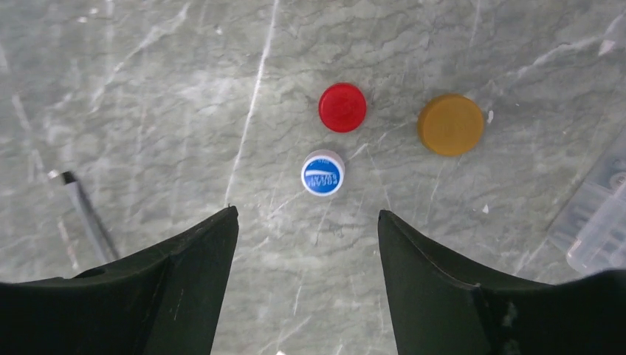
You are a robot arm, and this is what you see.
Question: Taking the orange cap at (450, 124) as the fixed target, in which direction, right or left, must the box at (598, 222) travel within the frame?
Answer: left

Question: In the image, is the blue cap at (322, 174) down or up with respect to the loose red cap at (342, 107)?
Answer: down

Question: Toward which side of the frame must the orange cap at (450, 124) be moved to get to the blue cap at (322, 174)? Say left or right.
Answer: left

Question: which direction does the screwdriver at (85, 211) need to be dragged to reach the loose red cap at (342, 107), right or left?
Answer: right

